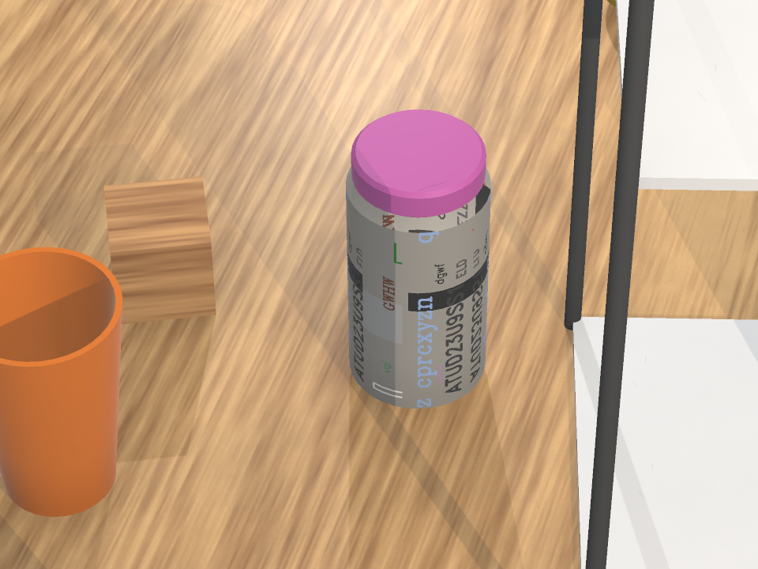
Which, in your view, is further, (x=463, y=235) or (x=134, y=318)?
(x=134, y=318)

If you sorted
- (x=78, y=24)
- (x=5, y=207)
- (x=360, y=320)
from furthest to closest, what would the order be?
(x=78, y=24) → (x=5, y=207) → (x=360, y=320)

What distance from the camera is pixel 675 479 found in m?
1.190

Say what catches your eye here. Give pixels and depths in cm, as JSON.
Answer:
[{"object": "cup", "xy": [61, 393], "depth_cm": 111.6}]

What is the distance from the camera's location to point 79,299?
45.77 inches

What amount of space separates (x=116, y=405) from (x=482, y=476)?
0.572 feet

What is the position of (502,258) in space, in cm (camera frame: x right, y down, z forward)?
(6.3, -1.3, 130.6)

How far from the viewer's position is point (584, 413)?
48.05 inches

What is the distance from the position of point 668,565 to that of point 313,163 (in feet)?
1.065

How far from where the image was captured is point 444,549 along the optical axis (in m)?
1.168

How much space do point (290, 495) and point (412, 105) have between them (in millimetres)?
286

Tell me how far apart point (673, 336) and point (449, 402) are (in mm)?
119

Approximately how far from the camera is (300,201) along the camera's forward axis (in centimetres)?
133.8

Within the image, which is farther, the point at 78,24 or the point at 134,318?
the point at 78,24

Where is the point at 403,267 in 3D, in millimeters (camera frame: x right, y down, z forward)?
(11, -8, 1159)

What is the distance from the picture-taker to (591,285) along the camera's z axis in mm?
1291

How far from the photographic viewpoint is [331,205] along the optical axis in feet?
4.382

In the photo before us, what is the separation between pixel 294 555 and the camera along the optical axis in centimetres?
116.5
